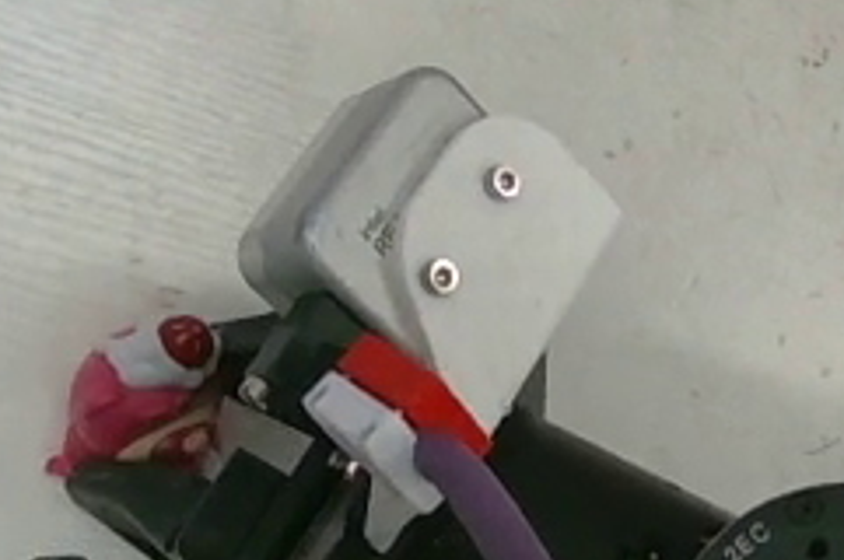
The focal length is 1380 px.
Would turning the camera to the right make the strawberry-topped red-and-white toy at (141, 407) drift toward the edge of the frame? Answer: yes
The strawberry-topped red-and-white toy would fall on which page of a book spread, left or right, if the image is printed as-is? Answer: left
